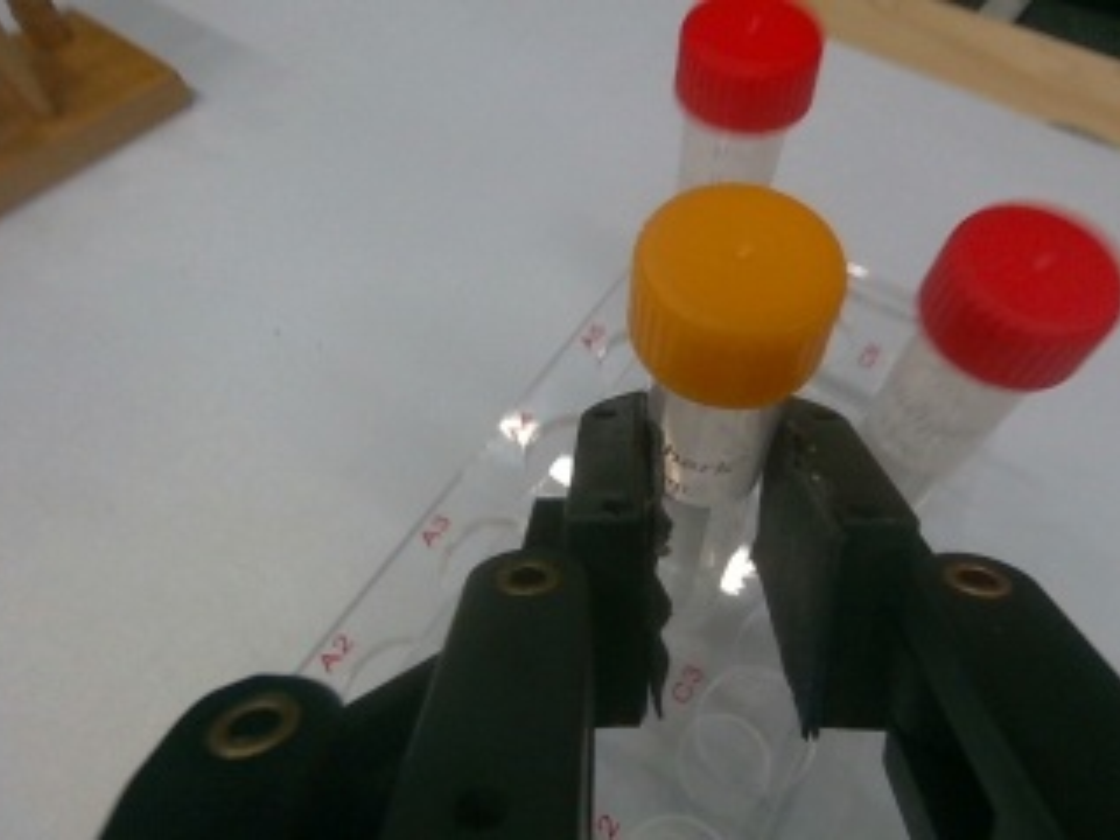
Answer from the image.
Question: Considering only the red cap @ (750, 40) and the orange-capped tube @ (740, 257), is the red cap @ (750, 40) in the foreground or the background?
Answer: the background

Question: Treating the picture as a map oriented with south at the top, which is further south: the orange-capped tube or the red cap @ (750, 40)?
Answer: the red cap

Question: Suppose we store range-from-camera for the orange-capped tube and the red cap @ (750, 40). Which gets the minimum of the two ranges, the red cap @ (750, 40) or the orange-capped tube?
Answer: the orange-capped tube

Question: Would the NumPy slice img[:, img.shape[1] // 2:] include the orange-capped tube?
Answer: yes

Question: If the image were displayed upside down on a monitor, which of the orange-capped tube or the red cap @ (750, 40) would a viewer see further up the screen?
Answer: the orange-capped tube

Question: Suppose the red cap @ (750, 40) and a cup placed at the exact middle of the image trade positions. Which way does the cup travel, left or right?
Answer: right

